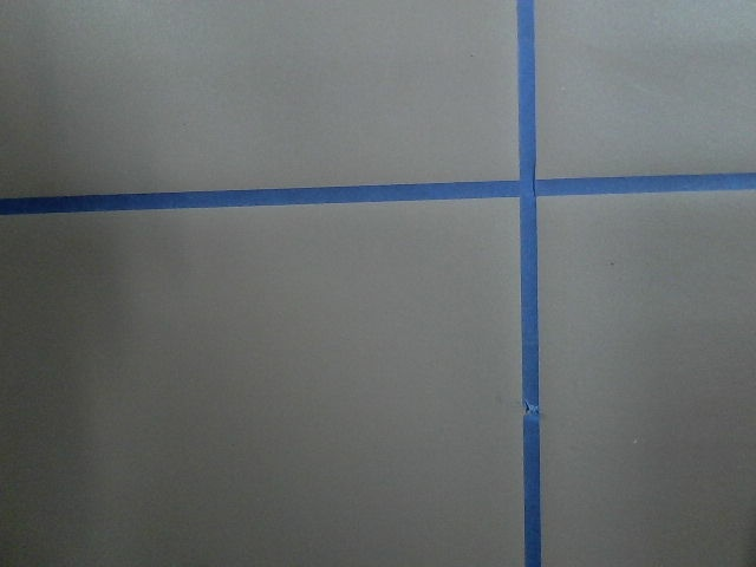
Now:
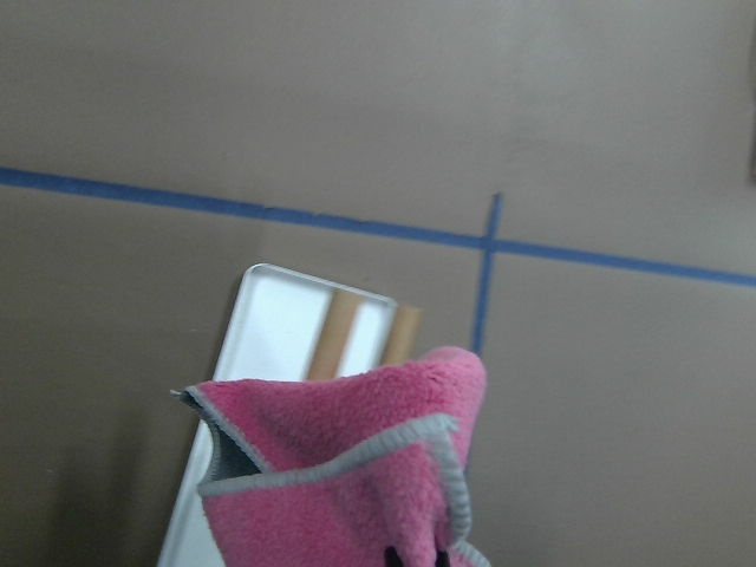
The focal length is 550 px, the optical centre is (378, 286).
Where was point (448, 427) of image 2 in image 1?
out of view
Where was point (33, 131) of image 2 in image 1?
[694, 133]
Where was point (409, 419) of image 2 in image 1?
out of view
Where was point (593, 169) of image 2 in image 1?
out of view
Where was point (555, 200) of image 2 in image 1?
out of view
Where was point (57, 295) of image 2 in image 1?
[729, 293]
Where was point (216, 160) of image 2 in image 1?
out of view
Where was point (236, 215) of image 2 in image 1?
out of view
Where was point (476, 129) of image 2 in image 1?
out of view
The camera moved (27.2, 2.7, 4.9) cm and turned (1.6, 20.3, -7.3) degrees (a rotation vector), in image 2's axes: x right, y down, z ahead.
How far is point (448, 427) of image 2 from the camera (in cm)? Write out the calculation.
Match in image 1: out of view, so can't triangulate
Depth ≈ 15.1 cm
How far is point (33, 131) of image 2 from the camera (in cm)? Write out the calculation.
Match in image 1: (694, 133)
Lens distortion: small
Corrected for the turn = (694, 133) rotated by (-1.6, -20.3, 7.3) degrees = (483, 192)
Parallax in x = 483 - 33 = 450 px
Pixels from centre = 483 - 378 = 105 px
Depth = (focal length × move right - pixels from centre × move ahead) / parallax = (550 × 27.2 - 105 × 4.9) / 450 = (14960 - 514.5) / 450 = 14445.5 / 450 = 32.1 cm
